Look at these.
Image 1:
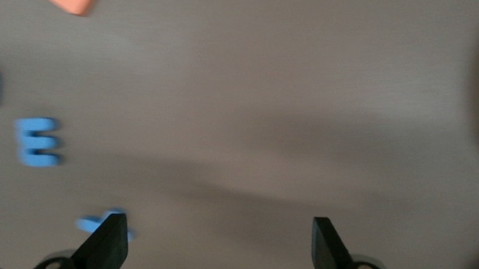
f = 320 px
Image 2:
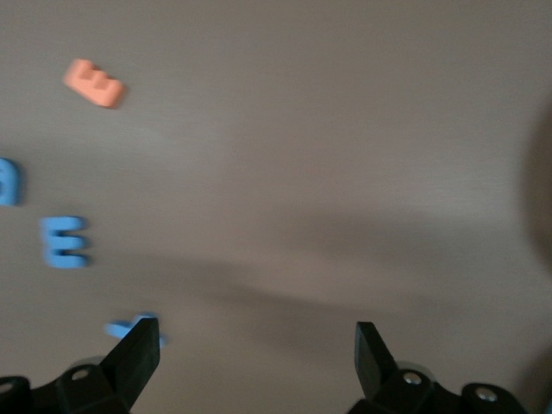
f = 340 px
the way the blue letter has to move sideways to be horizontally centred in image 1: right.
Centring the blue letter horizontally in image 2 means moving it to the right.
